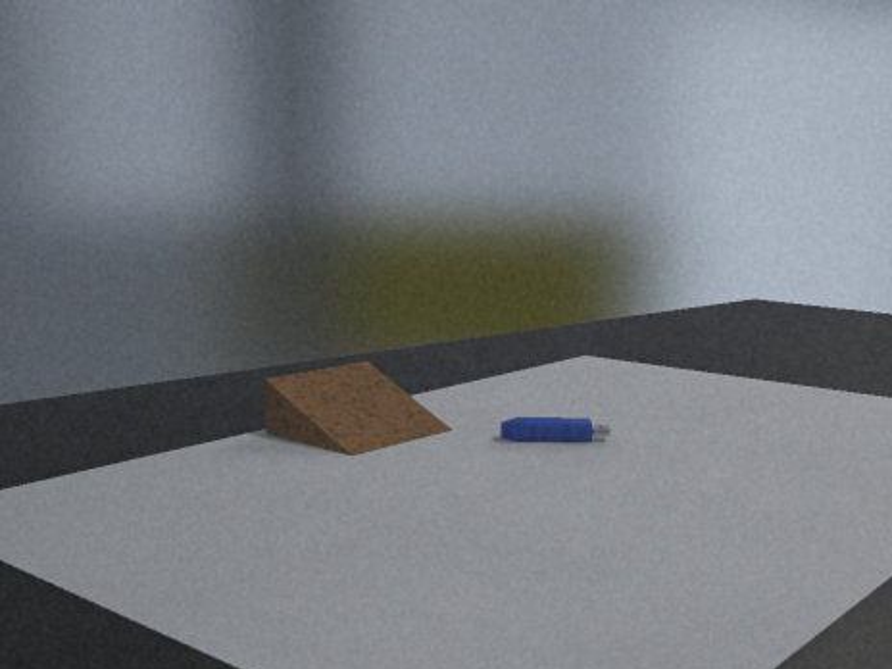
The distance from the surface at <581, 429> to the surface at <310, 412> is 10.0 centimetres.
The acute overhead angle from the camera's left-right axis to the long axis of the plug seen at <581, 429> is 2°.
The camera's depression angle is 9°.
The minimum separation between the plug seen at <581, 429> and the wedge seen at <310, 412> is 2.1 centimetres.
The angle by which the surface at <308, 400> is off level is 24°.
